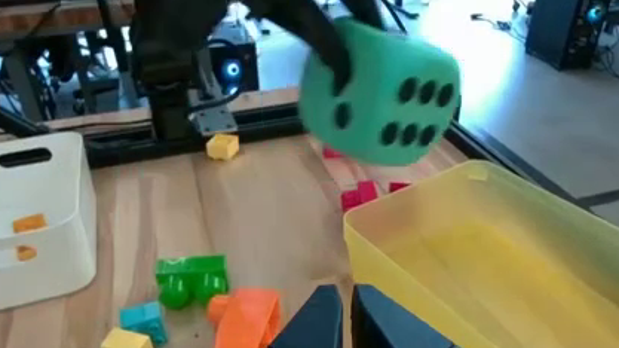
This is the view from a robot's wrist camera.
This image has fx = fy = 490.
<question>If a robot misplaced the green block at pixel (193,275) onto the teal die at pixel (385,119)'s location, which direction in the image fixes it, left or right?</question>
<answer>Left</answer>
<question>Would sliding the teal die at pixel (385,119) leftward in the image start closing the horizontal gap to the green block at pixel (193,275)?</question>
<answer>Yes</answer>
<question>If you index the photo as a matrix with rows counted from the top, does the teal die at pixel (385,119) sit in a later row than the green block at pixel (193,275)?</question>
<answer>No</answer>
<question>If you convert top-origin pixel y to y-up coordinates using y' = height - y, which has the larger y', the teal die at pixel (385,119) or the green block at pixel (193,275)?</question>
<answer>The teal die</answer>
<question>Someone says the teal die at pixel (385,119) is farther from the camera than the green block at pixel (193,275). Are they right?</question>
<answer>No</answer>
